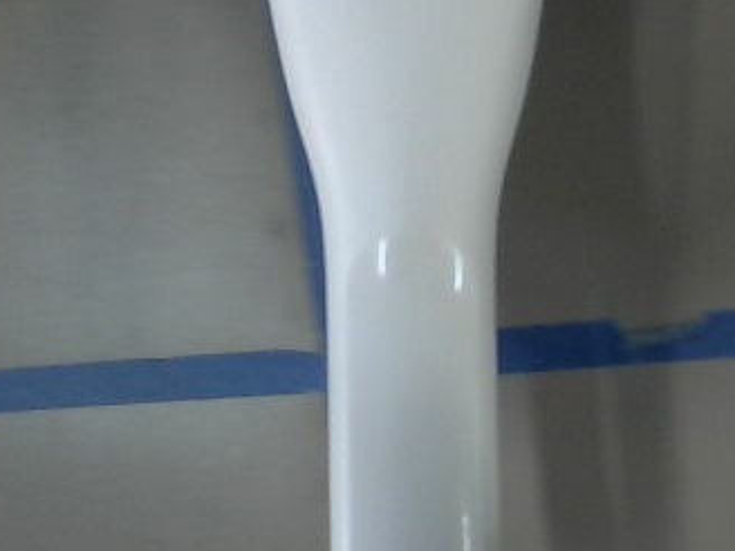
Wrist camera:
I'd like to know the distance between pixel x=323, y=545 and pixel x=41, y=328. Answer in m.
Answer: 0.075 meters
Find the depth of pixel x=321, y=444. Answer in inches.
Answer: 8.4 inches
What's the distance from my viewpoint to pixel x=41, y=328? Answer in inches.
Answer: 8.4 inches
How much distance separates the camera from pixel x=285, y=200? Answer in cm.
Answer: 20.0 centimeters
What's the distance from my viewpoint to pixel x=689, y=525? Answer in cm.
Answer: 21.4 centimeters
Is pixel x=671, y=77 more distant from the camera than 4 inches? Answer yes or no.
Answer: yes
